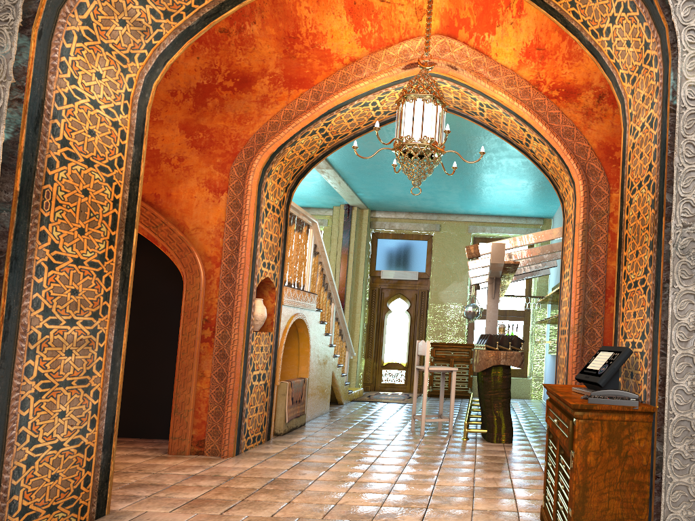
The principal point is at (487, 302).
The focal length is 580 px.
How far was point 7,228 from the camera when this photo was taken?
3148 mm

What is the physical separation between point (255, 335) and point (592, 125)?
14.7 ft

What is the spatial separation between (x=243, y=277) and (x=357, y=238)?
7715 mm

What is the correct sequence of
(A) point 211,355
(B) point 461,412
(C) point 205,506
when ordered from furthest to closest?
(B) point 461,412
(A) point 211,355
(C) point 205,506

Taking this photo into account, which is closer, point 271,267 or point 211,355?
point 211,355

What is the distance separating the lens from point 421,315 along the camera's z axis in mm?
14257

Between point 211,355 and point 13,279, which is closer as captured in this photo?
point 13,279

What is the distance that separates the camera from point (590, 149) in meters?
6.46

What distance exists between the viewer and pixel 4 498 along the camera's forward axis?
10.6 ft

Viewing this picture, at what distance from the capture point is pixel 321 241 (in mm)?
9150

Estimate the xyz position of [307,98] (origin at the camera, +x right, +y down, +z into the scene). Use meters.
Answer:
(-2.04, -2.28, 6.47)

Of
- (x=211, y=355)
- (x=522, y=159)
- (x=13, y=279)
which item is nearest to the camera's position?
(x=13, y=279)

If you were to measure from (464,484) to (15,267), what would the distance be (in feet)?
12.5

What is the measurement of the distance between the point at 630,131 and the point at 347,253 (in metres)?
10.4

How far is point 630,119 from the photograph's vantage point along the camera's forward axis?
4.12m

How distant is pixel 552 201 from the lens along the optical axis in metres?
12.6

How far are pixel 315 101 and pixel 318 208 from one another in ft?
26.4

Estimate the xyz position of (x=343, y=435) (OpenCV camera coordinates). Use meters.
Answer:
(-1.91, 1.81, 7.80)

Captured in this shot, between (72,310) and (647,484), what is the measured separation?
3.69m

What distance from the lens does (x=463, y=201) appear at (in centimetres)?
1286

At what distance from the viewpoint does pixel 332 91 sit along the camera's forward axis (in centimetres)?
647

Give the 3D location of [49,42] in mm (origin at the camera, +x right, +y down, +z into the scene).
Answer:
(-2564, -1505, 3351)

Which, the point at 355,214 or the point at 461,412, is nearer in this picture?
the point at 461,412
